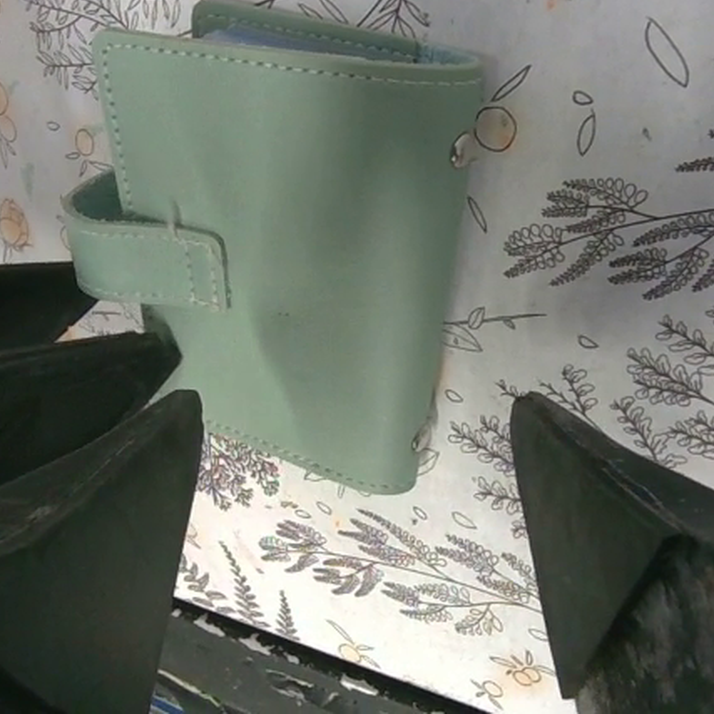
the card holder at column 266, row 221 width (real): 3.7 in.
the snap strap at column 142, row 261 ↔ the card holder at column 266, row 221 distance: 1.4 in.
sensor-to-snap strap at column 142, row 261 distance: 6.6 in.
